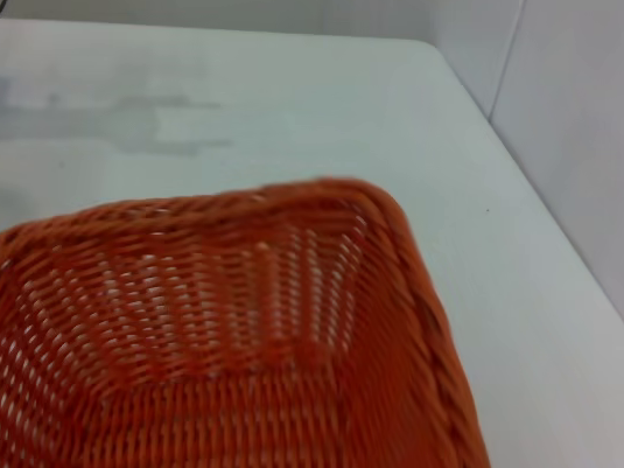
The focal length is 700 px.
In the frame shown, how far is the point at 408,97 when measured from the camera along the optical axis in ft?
2.253

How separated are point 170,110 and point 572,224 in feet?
1.133

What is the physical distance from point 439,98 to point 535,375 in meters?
0.343

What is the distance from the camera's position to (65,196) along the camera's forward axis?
51.2 centimetres

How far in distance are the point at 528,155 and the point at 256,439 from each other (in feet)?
1.114

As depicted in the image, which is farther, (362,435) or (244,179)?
(244,179)

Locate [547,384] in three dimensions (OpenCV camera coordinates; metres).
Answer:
(0.137, 0.087, 0.418)

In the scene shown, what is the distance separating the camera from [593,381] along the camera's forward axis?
0.425 metres

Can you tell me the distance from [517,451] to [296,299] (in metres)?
0.140

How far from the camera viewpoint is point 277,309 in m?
0.388

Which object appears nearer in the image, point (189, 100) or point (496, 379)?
point (496, 379)

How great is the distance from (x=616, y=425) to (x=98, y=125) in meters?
0.443

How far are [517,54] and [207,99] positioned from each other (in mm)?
272

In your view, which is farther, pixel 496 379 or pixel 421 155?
pixel 421 155

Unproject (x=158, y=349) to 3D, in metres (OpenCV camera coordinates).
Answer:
(-0.082, 0.061, 0.377)

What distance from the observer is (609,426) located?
15.74 inches

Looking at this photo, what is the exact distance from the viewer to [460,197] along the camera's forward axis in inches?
22.08

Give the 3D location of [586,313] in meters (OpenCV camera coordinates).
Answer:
(0.180, 0.052, 0.471)

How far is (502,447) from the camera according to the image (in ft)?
1.245

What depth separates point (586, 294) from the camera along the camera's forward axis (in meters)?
0.485

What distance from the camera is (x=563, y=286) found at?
49.0 centimetres
